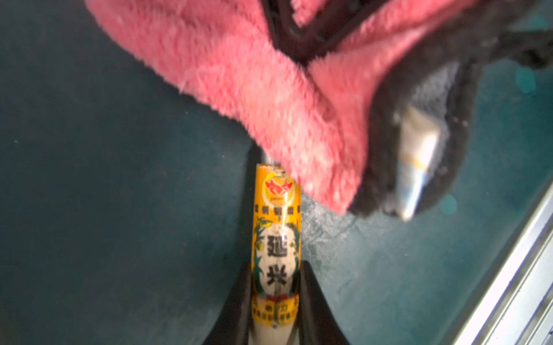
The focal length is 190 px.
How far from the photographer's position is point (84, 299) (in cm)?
8.6

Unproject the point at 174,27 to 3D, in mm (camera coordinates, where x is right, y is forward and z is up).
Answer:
(-37, 71, 49)

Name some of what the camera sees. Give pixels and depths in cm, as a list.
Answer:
- pink rag (270, 84): 7.2 cm

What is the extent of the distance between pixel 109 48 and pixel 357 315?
0.172 metres

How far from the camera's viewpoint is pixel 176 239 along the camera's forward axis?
0.298 ft

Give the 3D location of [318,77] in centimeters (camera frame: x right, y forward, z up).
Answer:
(1.6, 7.0, 3.1)

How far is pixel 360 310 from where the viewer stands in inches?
4.18

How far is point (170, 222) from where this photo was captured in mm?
90

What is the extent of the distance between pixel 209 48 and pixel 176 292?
101mm

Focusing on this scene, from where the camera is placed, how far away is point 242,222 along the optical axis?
9.5 centimetres

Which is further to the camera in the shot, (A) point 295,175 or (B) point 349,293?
(B) point 349,293

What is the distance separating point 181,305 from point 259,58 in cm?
10.9

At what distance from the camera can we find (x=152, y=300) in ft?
0.296

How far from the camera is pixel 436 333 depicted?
0.374 ft

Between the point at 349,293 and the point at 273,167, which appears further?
the point at 349,293

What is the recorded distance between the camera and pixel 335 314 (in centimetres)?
10.4

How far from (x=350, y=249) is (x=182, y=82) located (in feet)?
0.359
